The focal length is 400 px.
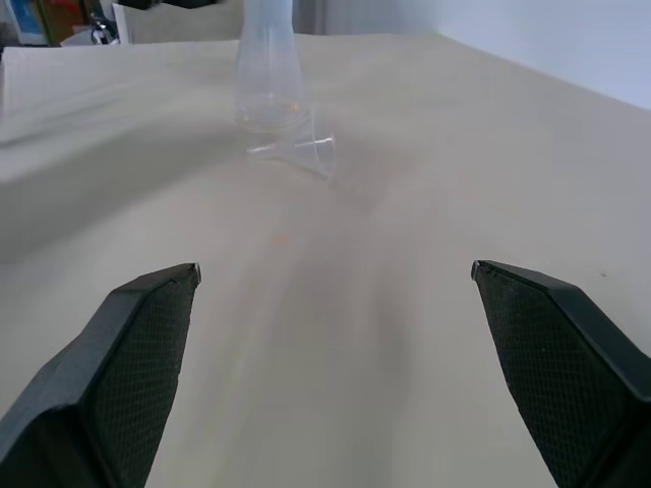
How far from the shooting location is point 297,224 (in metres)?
0.27

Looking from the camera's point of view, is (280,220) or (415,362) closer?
(415,362)

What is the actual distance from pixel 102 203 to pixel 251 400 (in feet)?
0.64

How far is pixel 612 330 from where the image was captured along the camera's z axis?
0.06m

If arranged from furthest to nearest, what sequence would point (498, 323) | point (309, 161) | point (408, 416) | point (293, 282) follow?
1. point (309, 161)
2. point (293, 282)
3. point (408, 416)
4. point (498, 323)

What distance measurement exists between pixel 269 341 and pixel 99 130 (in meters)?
0.31

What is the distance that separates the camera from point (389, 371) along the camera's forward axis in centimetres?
17.7

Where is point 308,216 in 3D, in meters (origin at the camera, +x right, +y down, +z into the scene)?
(-0.008, -0.019, 0.275)

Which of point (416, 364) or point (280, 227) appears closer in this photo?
point (416, 364)

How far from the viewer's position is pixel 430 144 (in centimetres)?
38.1

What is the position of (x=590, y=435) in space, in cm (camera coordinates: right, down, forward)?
(4.2, 3.0, 6.1)

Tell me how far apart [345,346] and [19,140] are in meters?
0.35

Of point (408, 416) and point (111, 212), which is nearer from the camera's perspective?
point (408, 416)

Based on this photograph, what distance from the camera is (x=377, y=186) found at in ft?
1.02

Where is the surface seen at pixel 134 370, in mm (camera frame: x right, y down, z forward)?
(-31, 21, 66)

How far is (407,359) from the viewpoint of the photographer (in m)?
0.18

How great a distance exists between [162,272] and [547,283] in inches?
3.14

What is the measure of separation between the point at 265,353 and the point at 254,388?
20mm

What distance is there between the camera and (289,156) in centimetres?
34.1

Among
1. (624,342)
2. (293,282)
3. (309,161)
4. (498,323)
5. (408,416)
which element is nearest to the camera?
(624,342)

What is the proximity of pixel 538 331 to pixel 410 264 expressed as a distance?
0.17m

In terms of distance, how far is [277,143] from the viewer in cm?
35.6

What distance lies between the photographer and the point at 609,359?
0.06 m
